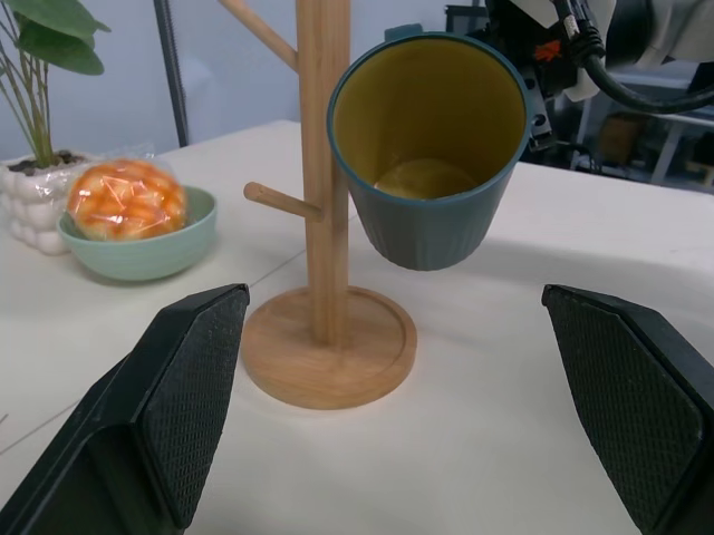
which farther the short low peg at pixel 275,198 or the pale green bowl at pixel 140,240 = pale green bowl
depth reading for the point at 619,353 (inches) = 2.9
viewer distance to the point at 154,494 (inches) = 2.5
depth at the point at 655,440 (inches) = 2.6
extra depth of the point at 175,235 over the point at 155,341 (inches) = 12.0
3D distance between the short low peg at pixel 275,198 and the pale green bowl at pixel 140,240 (inches) = 7.0
Euclidean distance the point at 155,341 to the point at 619,353 (inches) = 3.0
